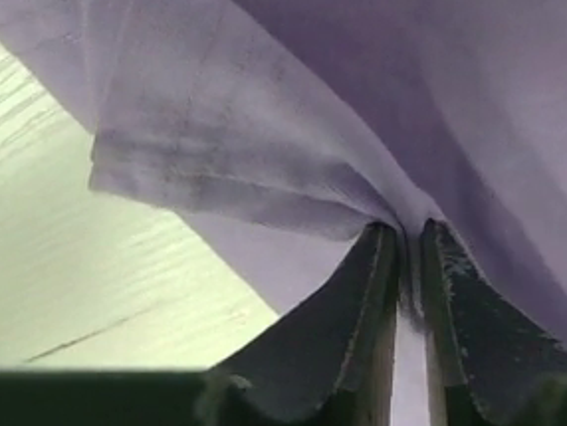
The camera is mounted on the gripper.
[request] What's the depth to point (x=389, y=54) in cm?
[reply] 16.6
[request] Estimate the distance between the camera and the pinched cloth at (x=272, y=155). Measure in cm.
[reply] 16.8
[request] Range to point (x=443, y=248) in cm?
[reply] 12.2
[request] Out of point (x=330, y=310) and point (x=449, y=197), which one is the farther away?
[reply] point (x=449, y=197)
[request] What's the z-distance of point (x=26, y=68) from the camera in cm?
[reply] 18.8
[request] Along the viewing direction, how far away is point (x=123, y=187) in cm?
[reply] 19.0
